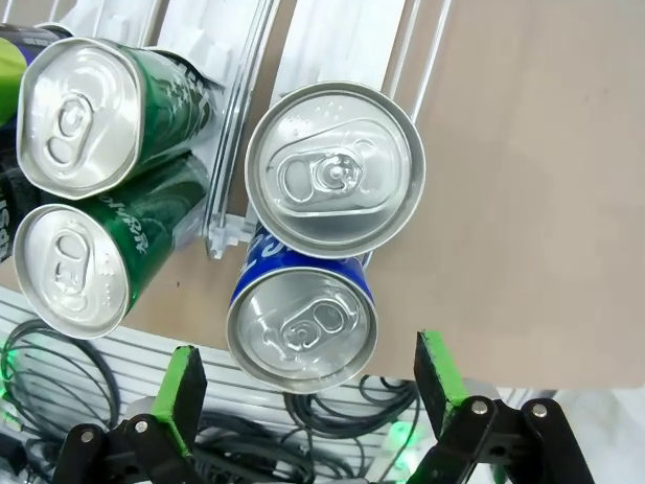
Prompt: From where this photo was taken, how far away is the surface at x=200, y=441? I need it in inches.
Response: 19.3

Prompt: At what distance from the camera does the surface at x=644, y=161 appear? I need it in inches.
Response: 10.0

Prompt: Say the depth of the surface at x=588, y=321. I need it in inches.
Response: 12.2

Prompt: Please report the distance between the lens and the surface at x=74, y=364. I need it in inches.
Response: 16.9

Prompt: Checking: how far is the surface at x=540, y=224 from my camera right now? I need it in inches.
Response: 10.6

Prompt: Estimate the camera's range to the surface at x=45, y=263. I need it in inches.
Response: 4.2

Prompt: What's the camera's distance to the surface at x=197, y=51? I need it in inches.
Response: 8.0

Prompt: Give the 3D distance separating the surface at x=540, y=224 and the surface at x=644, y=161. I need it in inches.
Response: 5.5

